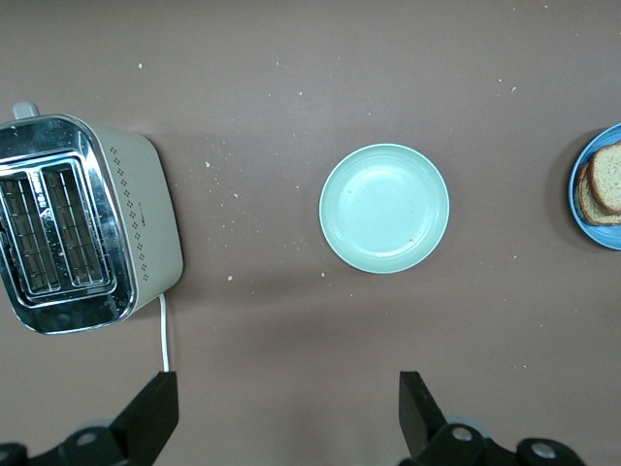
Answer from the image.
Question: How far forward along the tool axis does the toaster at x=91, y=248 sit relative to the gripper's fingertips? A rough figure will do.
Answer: 0.28 meters

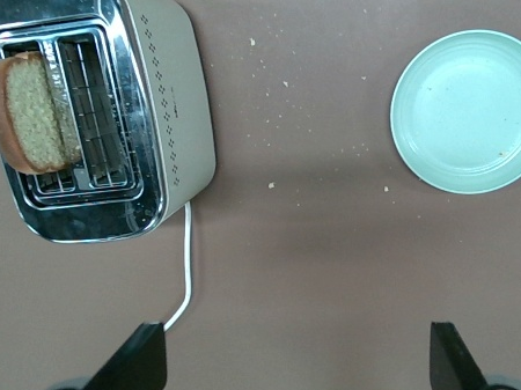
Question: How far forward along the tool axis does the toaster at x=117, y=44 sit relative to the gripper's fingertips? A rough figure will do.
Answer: 0.24 meters

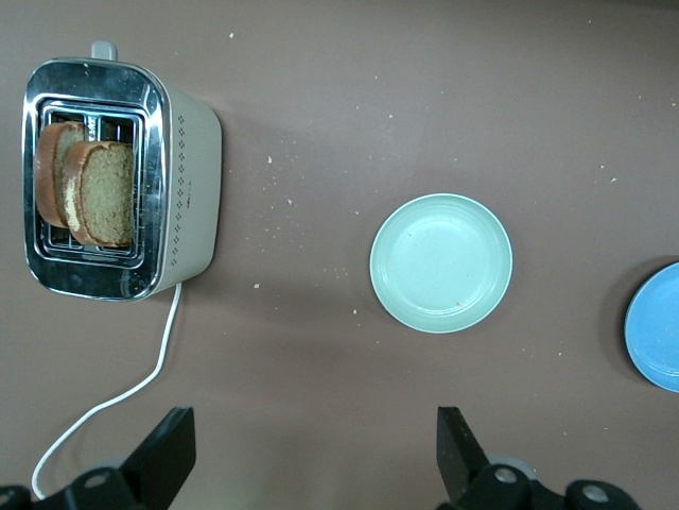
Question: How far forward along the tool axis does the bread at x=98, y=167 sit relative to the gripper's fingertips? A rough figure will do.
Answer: 0.24 meters

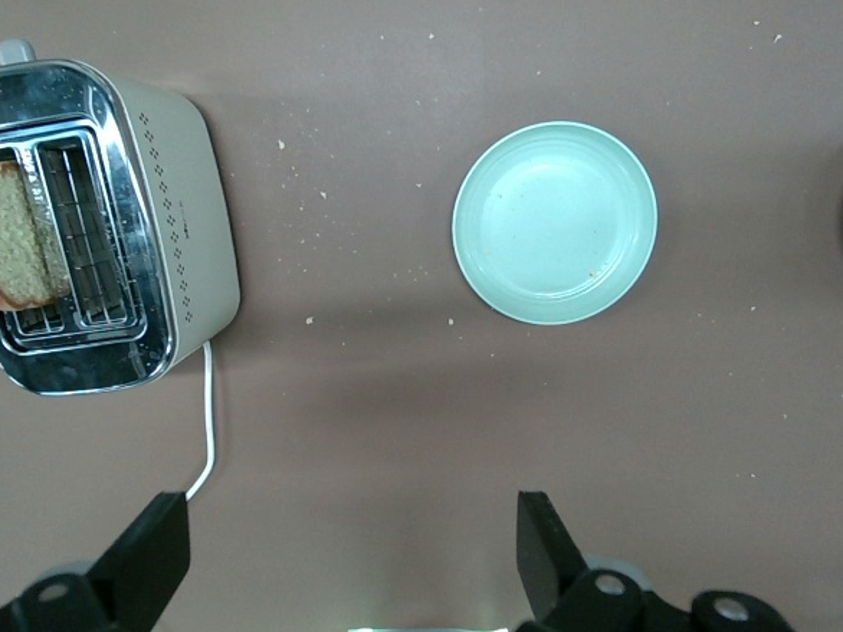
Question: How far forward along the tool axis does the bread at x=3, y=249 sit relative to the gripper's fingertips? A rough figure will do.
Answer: 0.23 meters

